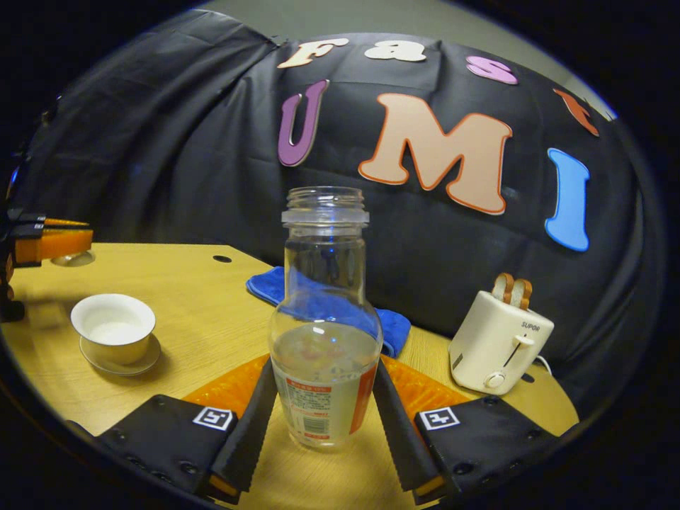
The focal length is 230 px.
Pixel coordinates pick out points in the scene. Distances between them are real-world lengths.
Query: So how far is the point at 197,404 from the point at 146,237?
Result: 940 millimeters
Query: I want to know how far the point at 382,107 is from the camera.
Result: 512 millimeters
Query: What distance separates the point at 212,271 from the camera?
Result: 508 millimeters
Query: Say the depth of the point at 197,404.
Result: 59 millimeters
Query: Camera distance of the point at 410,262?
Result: 512 millimeters
